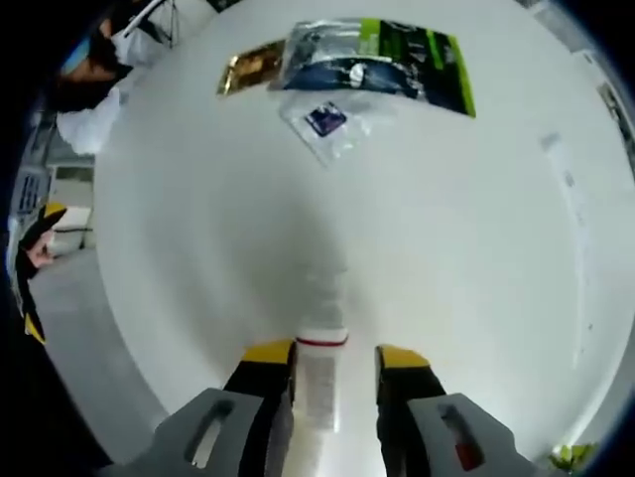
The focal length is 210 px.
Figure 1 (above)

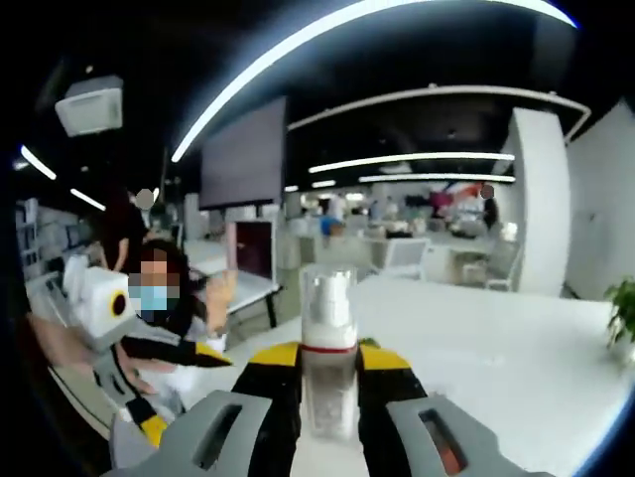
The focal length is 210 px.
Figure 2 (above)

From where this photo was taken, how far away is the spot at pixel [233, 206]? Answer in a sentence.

As far as I can tell, the spot at pixel [233, 206] is 69.1 centimeters from the camera.

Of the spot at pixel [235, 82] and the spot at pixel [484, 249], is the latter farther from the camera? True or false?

true

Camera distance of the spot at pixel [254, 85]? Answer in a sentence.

The spot at pixel [254, 85] has a depth from the camera of 208.2 centimeters.

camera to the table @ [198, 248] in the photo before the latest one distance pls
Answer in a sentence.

The distance between the lens and the table @ [198, 248] in the photo before the latest one is 14.1 centimeters.

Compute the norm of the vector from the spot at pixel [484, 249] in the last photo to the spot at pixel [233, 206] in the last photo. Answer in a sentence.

The straight-line distance between the spot at pixel [484, 249] in the last photo and the spot at pixel [233, 206] in the last photo is 250.4 centimeters.

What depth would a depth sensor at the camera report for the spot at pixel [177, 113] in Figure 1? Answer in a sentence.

The spot at pixel [177, 113] in Figure 1 is at a depth of 14.2 centimeters.

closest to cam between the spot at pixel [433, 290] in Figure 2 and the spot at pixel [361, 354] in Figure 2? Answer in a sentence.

In the depth comparison of the spot at pixel [433, 290] in Figure 2 and the spot at pixel [361, 354] in Figure 2, the closer one is the spot at pixel [361, 354] in Figure 2.

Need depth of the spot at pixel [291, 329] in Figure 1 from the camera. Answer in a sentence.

The photo places the spot at pixel [291, 329] in Figure 1 at a depth of 13.4 centimeters.

